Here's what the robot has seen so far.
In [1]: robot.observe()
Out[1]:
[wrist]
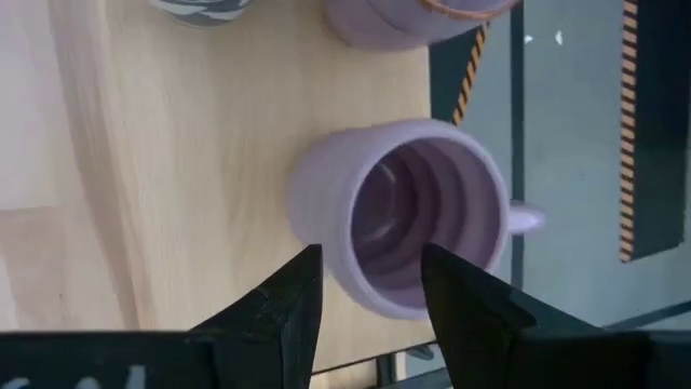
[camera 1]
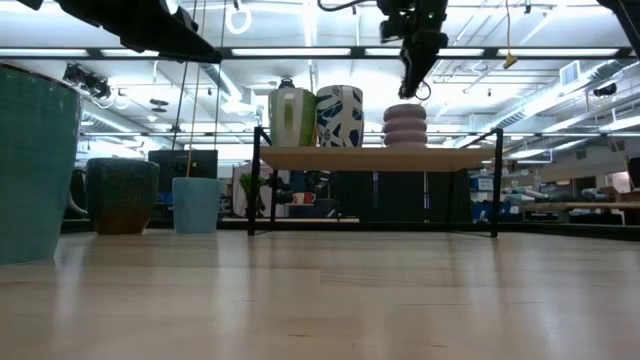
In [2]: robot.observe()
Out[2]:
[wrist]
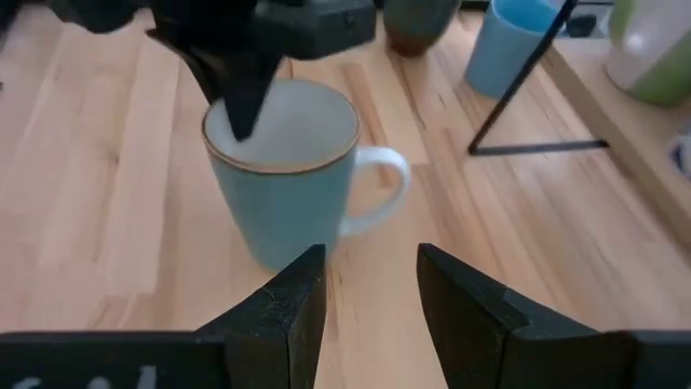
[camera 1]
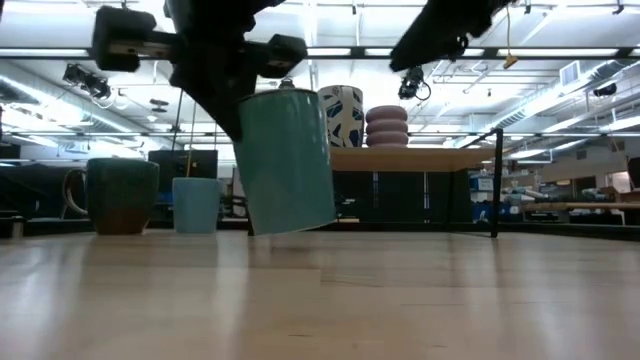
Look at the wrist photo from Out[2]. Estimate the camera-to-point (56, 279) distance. 10.8 inches.
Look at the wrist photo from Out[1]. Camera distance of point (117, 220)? I'd say 12.9 inches.
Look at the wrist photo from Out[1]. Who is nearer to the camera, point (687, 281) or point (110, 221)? Point (110, 221) is closer to the camera.
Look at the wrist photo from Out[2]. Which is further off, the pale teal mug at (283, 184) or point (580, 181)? Farther: point (580, 181)
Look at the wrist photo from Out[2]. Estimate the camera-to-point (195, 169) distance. Point (195, 169) sits about 13.6 inches away.
